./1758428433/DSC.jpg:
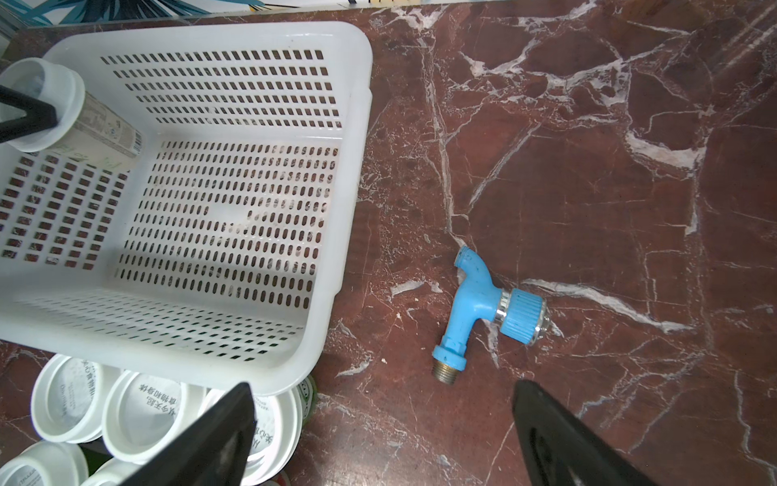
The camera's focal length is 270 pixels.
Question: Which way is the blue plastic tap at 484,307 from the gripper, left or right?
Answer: The answer is right.

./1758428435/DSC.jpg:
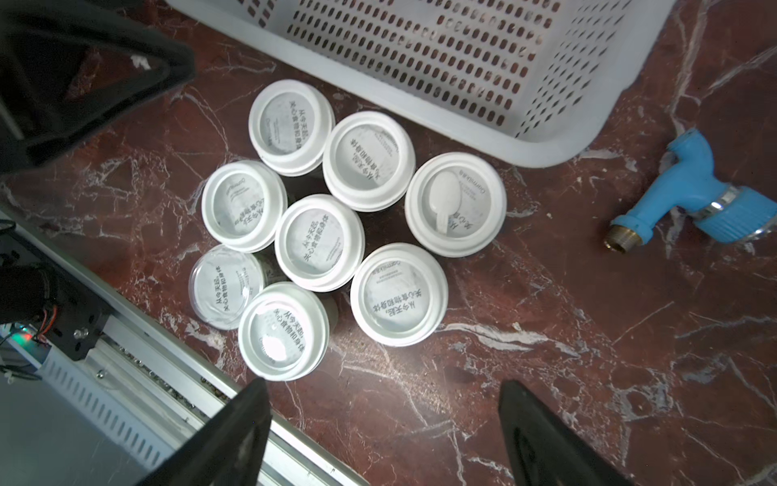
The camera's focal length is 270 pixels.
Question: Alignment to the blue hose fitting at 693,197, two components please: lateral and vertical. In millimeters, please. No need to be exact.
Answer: The offset is 244 millimetres right and 19 millimetres up.

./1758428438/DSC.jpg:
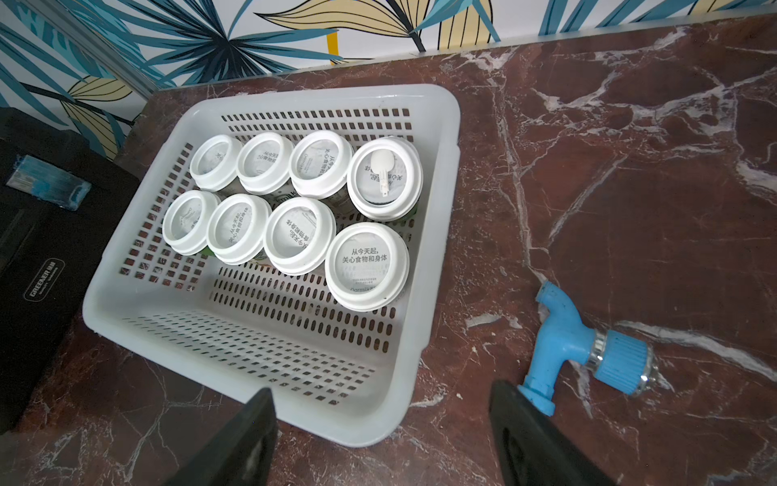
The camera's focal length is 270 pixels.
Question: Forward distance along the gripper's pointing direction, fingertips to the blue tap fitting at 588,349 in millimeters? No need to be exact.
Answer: Roughly 88 millimetres.

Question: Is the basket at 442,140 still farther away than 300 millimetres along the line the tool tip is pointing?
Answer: No.

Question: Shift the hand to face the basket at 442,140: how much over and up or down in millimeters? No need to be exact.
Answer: I'd say 46 millimetres right and 56 millimetres up.

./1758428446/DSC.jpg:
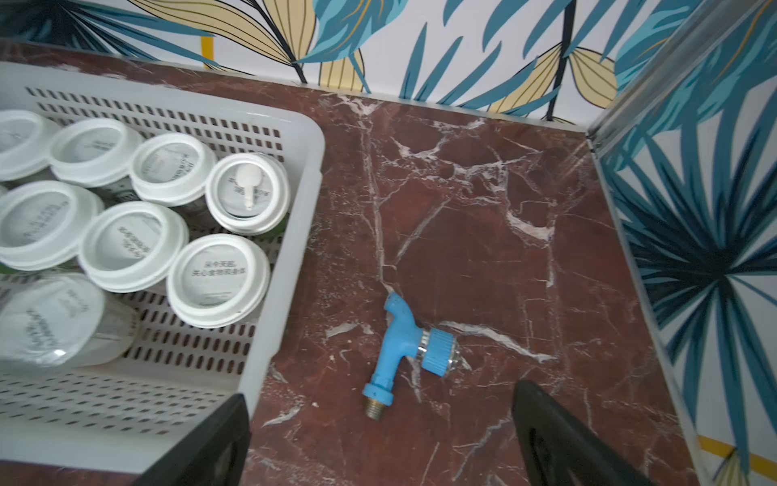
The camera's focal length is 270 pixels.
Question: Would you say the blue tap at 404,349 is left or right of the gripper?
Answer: My answer: right.

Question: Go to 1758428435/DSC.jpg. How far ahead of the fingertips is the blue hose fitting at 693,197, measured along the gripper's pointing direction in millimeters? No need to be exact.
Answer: Looks like 145 millimetres.

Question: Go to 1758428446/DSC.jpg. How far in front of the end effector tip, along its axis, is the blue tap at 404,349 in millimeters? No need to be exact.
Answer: Estimated 129 millimetres.

